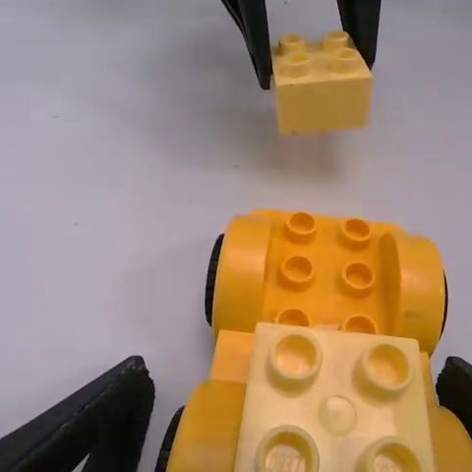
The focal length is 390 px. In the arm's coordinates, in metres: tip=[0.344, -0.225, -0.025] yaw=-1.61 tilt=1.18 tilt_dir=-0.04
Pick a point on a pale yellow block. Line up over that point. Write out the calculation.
Pale yellow block: at (336, 407)
Spot straight below the gripper: (292, 379)
Gap right in the picture: about 0.008 m
Gap up in the picture: about -0.016 m
Picture right, in the arm's axes = (cos(yaw), sin(yaw)) = (cos(-1.61), sin(-1.61)) = (-0.039, -0.999)
Picture up, in the arm's axes = (-sin(yaw), cos(yaw)) = (0.999, -0.039)
Move = gap right * picture right + gap up * picture up = 0.008 * (-0.039, -0.999) + (-0.016) * (0.999, -0.039) = (-0.016, -0.007) m
Goal = tip + move = (0.344, -0.225) + (-0.016, -0.007) = (0.328, -0.232) m
Length of the move = sqrt((-0.016)^2 + (-0.007)^2) = 0.017 m
Lined up before the move (within 0.02 m)? 0.017 < 0.02, so yes
